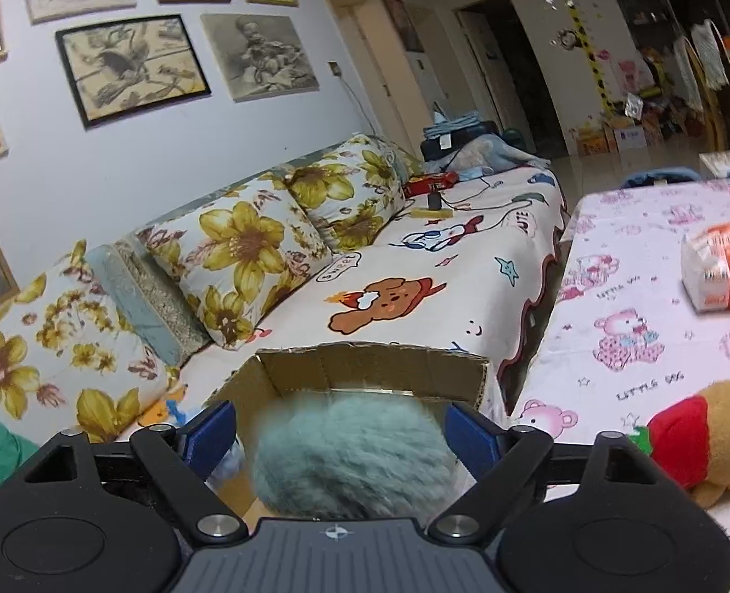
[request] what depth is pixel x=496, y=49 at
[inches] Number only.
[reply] 125.3
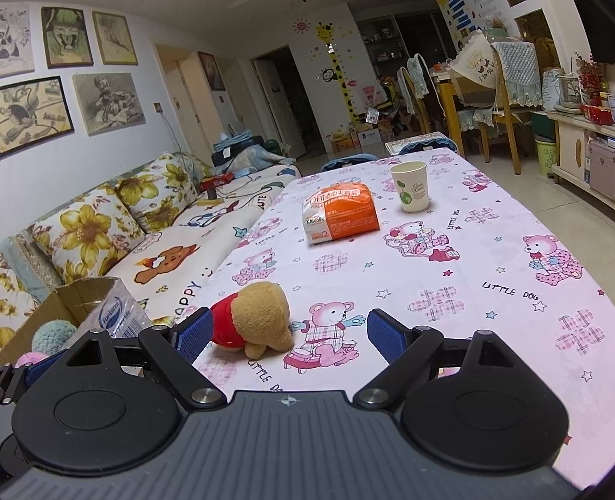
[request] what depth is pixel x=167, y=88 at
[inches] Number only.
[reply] 66.1
